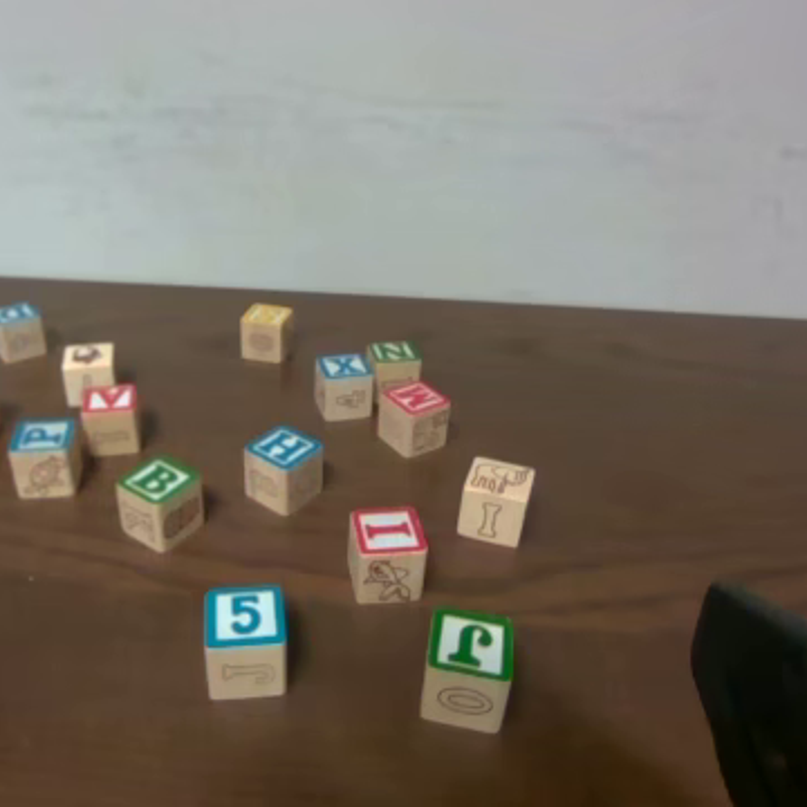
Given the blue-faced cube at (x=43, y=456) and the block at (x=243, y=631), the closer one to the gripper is the block.
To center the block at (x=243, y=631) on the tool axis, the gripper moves 2.5 cm to the left and 11.8 cm down.
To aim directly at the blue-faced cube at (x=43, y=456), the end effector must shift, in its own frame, down.
